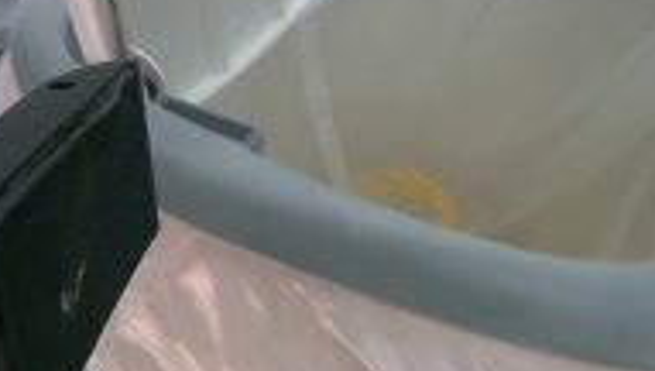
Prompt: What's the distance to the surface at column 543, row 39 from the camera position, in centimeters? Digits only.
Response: 26.8

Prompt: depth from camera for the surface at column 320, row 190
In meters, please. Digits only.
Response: 0.130

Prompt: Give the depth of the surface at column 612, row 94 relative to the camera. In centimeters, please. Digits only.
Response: 25.7

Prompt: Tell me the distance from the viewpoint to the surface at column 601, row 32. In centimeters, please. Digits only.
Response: 25.5

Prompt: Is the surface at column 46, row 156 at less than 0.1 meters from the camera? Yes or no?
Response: Yes

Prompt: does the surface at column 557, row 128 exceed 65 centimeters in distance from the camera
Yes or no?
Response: No

